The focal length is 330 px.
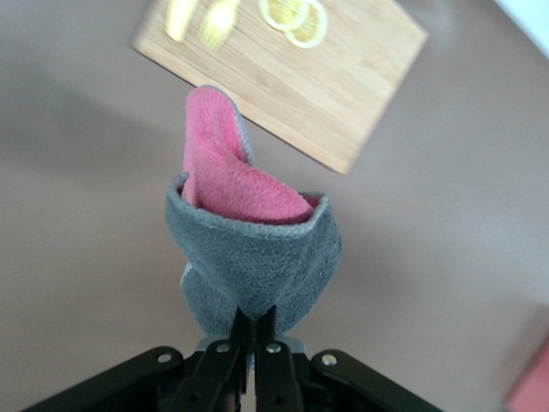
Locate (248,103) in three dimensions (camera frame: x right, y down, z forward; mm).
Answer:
(-39, -143, 448)

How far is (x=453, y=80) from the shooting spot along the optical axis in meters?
0.54

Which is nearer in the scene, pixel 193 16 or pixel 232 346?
pixel 232 346

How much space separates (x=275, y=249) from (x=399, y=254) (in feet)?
1.79

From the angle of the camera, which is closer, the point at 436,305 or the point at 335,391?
the point at 335,391

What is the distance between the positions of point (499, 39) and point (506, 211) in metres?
0.33

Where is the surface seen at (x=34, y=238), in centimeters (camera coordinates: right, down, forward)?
(-31.5, 3.7, 42.8)

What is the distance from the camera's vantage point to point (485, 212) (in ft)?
2.16

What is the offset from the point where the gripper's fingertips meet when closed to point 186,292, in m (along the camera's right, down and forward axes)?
(-0.038, -0.018, 0.012)

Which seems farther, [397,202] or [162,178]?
[397,202]

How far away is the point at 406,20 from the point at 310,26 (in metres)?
0.16

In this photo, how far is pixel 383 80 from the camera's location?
50.1 cm

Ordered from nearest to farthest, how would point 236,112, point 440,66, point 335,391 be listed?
point 335,391 → point 236,112 → point 440,66

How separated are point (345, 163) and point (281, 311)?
1.322ft

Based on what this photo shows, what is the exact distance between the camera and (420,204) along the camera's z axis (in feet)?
1.98

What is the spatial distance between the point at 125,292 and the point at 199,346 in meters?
0.42

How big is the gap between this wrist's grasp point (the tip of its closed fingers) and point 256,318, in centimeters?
1.9

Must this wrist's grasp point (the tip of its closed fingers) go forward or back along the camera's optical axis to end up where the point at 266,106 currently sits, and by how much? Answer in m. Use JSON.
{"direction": "forward", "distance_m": 0.292}

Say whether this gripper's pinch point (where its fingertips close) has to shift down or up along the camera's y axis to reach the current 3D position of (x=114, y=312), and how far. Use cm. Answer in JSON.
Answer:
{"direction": "down", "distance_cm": 9.1}

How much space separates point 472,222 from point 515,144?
166 mm

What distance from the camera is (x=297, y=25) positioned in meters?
0.43

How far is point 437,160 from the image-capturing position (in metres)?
0.58

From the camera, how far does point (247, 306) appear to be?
147mm

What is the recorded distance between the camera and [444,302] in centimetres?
70.4

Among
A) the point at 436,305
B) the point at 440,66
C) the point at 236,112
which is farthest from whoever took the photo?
the point at 436,305

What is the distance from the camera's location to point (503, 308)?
77.6 centimetres

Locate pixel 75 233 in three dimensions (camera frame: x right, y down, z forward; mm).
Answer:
(-270, 32, 441)
